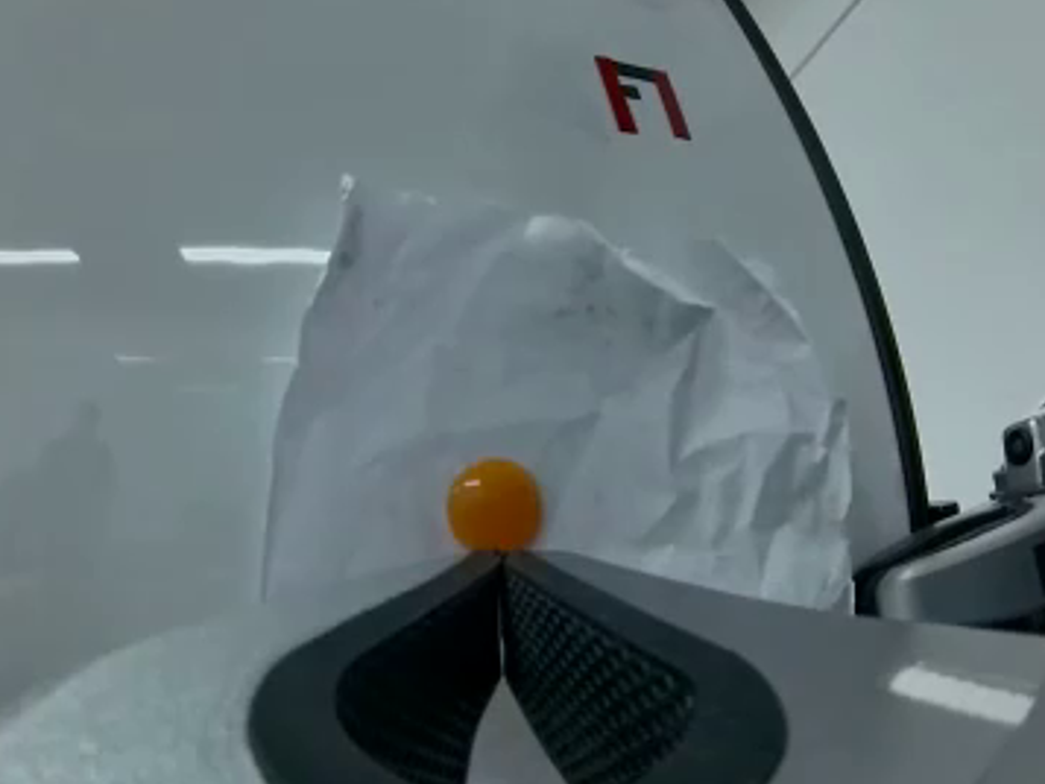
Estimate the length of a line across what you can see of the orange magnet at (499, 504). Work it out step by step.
Actual size ≈ 3.0 cm
Edges: (449, 504), (542, 504)
Size in pixels = 542 - 449 = 93 px
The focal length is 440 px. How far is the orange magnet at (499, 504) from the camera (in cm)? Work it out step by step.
Distance from the camera = focal length * actual size / size in pixels = 440 * 3.0 / 93 = 14.2 cm
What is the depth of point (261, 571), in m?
0.116
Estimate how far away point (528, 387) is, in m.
0.152
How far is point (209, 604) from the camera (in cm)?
10.9
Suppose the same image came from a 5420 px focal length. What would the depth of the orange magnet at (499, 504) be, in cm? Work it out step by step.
Distance from the camera = focal length * actual size / size in pixels = 5420 * 3.0 / 93 = 174.8 cm
